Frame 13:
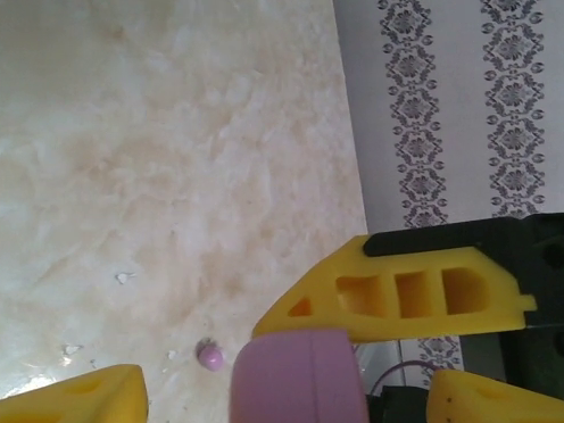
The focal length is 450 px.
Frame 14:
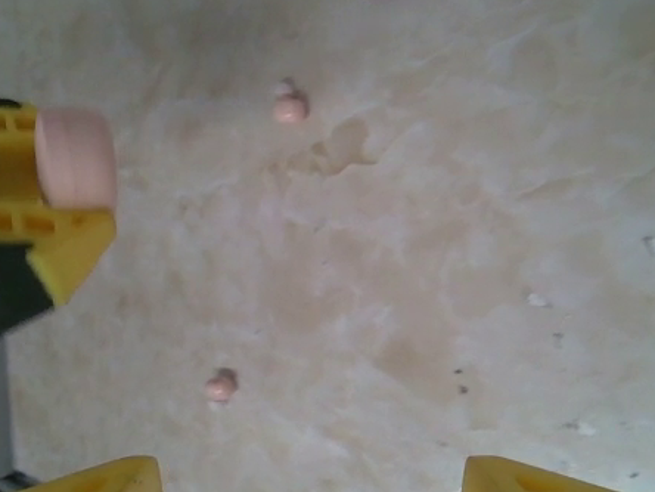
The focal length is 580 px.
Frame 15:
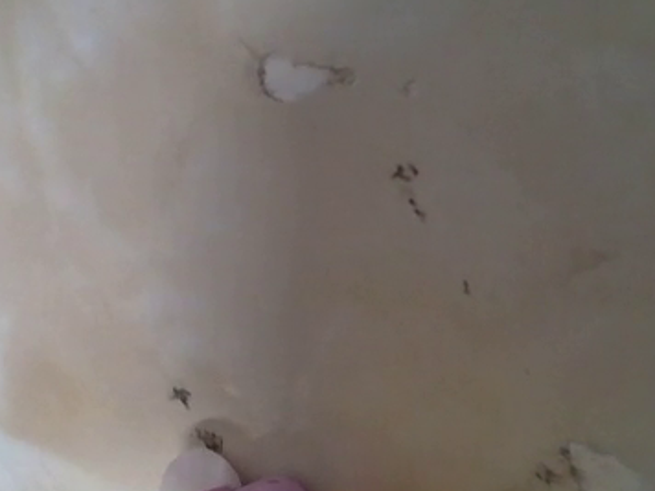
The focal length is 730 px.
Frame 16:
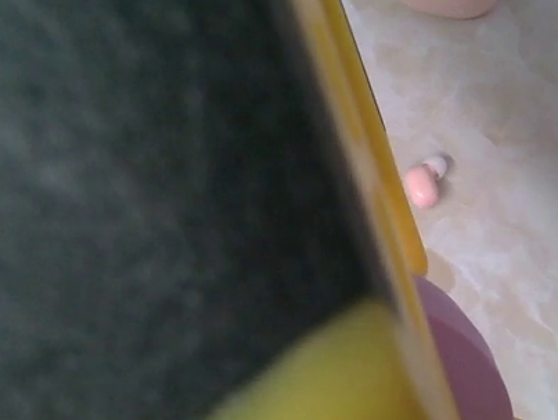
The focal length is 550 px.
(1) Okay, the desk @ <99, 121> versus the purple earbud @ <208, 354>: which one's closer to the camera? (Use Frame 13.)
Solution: the desk
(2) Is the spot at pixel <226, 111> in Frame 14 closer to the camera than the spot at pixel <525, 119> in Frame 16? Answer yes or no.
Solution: no
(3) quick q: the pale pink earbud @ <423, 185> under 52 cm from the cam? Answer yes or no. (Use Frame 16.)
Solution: yes
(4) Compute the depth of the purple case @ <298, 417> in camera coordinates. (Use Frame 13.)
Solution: approx. 8.0 cm
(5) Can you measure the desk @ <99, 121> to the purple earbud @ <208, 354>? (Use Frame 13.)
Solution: approx. 18.9 cm
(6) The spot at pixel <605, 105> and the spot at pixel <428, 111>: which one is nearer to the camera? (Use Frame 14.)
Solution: the spot at pixel <605, 105>
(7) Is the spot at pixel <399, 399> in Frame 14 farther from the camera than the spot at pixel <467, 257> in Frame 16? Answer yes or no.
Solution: yes
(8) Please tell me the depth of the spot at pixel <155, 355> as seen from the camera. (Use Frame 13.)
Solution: approx. 30.3 cm
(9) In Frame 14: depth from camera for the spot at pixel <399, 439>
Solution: approx. 29.5 cm
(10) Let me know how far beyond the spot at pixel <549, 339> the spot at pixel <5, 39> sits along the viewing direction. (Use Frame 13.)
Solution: approx. 10.8 cm
